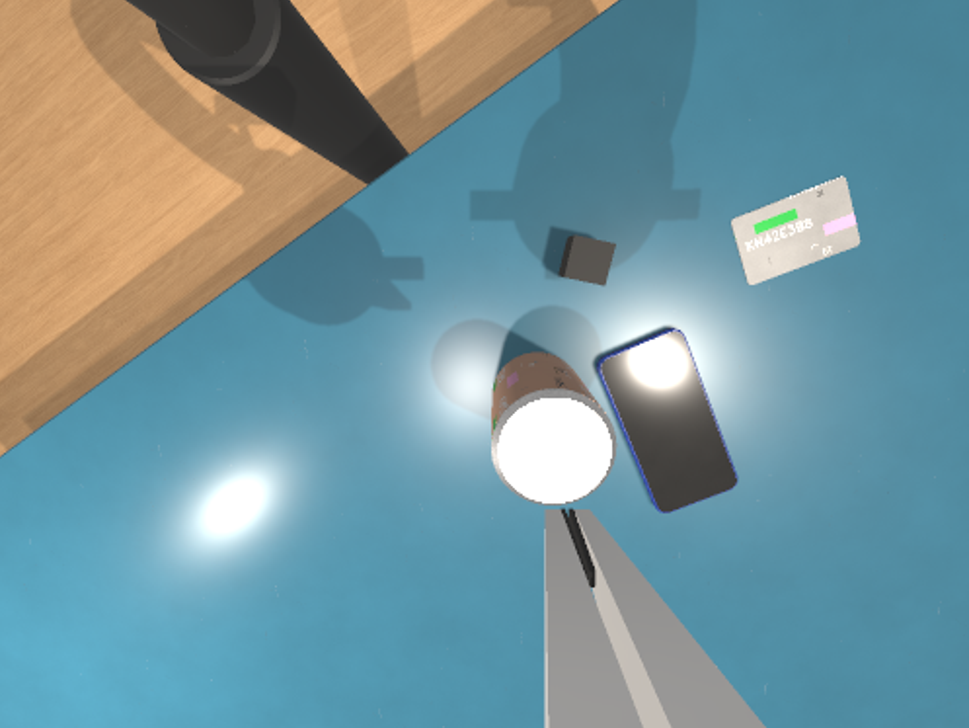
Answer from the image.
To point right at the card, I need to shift 20.8 cm to the right and 11.1 cm up.
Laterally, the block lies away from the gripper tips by 4.4 cm to the right.
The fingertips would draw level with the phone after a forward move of 19.5 cm.
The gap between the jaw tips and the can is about 9.6 cm.
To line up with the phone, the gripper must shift right.
